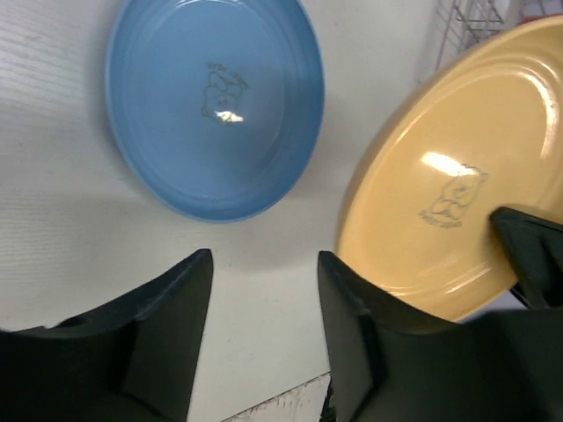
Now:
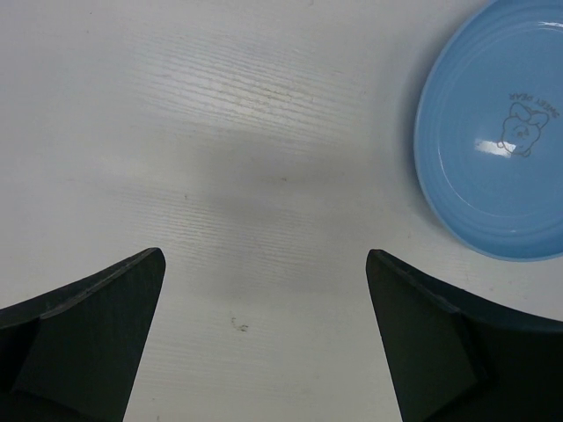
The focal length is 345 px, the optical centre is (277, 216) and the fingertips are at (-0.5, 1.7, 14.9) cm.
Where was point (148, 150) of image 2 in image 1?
out of view
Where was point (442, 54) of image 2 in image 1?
[127, 3]
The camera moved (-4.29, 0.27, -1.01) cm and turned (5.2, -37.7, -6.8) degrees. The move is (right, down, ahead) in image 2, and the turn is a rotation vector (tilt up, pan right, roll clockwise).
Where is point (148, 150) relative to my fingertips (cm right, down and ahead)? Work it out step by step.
Same point in image 1: out of view, so can't triangulate
Depth ~ 24.6 cm
Right of the camera = (x - centre x) * depth / focal length = (148 - 277) * 24.6 / 345 = -9.2 cm
Down from the camera = (y - centre y) * depth / focal length = (150 - 216) * 24.6 / 345 = -4.7 cm
Offset = (right, down, depth) - fingertips = (-9.2, -4.7, 24.6) - (-0.5, 1.7, 14.9) = (-8.7, -6.4, 9.7) cm
Would closing now pinch that exact spot? no
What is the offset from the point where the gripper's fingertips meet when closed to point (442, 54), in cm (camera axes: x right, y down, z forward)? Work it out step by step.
Same point in image 1: (127, 3)
Lens distortion: too large to triangulate
Depth ~ 23.2 cm
Right of the camera ~ 11.3 cm
Down from the camera ~ -11.0 cm
Offset = (right, down, depth) - fingertips = (11.3, -11.0, 23.2) - (-0.5, 1.7, 14.9) = (11.8, -12.7, 8.3) cm
Would closing now pinch that exact spot? no
